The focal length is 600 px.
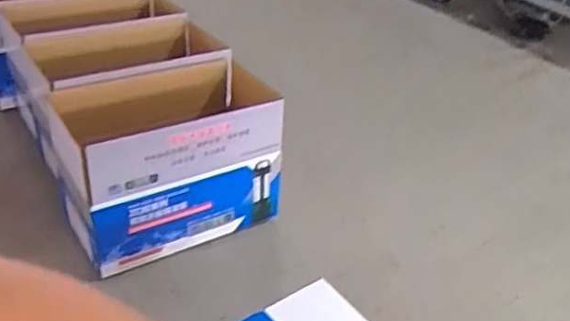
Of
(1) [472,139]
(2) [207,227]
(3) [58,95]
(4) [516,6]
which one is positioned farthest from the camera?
(4) [516,6]

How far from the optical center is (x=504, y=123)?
1.729 metres

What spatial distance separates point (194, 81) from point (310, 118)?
1.200 ft

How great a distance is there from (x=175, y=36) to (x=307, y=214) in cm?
49.5

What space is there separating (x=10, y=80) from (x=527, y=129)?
1.380 metres

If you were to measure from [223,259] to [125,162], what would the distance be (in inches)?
13.51

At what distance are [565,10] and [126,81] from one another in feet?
5.563

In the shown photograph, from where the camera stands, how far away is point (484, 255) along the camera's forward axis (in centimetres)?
129.6

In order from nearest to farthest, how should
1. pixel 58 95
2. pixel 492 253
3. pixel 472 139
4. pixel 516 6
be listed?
pixel 58 95 → pixel 492 253 → pixel 472 139 → pixel 516 6

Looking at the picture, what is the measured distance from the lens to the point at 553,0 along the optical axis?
2173 millimetres

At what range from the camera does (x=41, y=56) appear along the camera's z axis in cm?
132.0

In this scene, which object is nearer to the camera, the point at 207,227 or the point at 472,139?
the point at 207,227

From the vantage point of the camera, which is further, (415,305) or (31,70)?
(31,70)

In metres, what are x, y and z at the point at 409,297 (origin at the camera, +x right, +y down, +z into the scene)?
(0.228, 0.250, 1.104)

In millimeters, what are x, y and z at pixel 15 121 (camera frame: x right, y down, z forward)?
(-646, -95, 1446)

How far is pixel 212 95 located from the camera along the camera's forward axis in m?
1.274

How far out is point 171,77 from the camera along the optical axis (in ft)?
3.882

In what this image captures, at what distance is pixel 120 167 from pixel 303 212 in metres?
0.460

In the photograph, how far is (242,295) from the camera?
4.331 ft

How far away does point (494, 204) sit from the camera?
4.693ft

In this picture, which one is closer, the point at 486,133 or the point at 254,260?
the point at 254,260

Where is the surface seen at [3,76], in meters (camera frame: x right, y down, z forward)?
(-0.635, -0.189, 1.360)

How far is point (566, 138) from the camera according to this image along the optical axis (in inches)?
69.82
